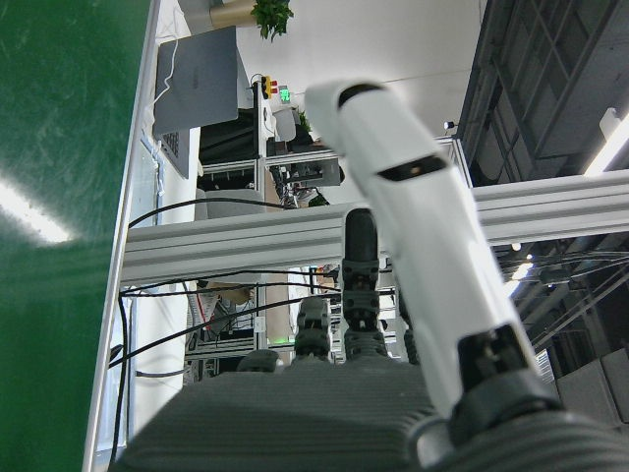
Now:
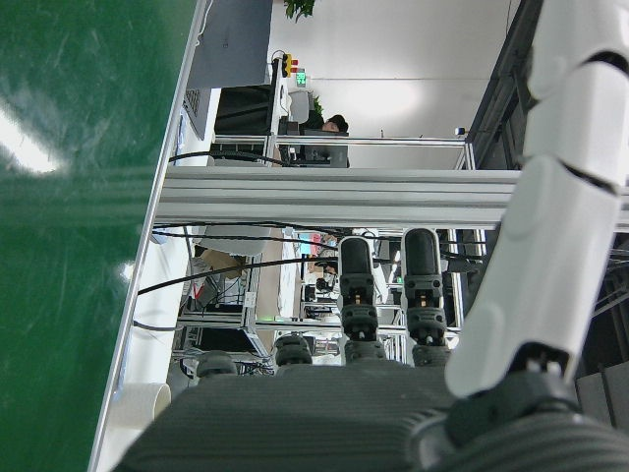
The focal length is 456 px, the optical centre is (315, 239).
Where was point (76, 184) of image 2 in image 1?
[18, 295]
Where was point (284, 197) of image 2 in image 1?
[256, 244]
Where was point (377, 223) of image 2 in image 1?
hidden
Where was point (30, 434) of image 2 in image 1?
out of view
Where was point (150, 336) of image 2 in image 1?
[158, 383]
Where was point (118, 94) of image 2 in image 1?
[58, 191]
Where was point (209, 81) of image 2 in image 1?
[186, 121]
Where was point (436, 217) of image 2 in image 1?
hidden
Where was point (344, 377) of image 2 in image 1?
on the gripper
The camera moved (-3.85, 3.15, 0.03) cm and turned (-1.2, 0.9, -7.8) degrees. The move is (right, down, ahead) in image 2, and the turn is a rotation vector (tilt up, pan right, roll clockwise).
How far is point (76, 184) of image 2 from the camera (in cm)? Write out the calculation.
Same point in image 1: (18, 295)
Lens distortion: small
Without the rotation = (18, 295) rotated by (1.2, -0.9, 7.8) degrees = (4, 244)
Shift in x = 4 − 76 = -72 px
Pixels from centre = 4 − 315 = -311 px
Depth = (focal length × move right − pixels from centre × move ahead) ÷ shift = (456 × (-3.85) − (-311) × 0.03) ÷ (-72) = (-1755.6 − (-9.33)) ÷ (-72) = -1746.27 ÷ (-72) = 24.3 cm
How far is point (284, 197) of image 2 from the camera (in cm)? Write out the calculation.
Same point in image 1: (256, 244)
Lens distortion: small
Without the rotation = (256, 244) rotated by (1.2, -0.9, 7.8) degrees = (249, 226)
Shift in x = 249 − 284 = -35 px
Pixels from centre = 249 − 315 = -66 px
Depth = (focal length × move right − pixels from centre × move ahead) ÷ shift = (456 × (-3.85) − (-66) × 0.03) ÷ (-35) = (-1755.6 − (-1.98)) ÷ (-35) = -1753.62 ÷ (-35) = 50.1 cm
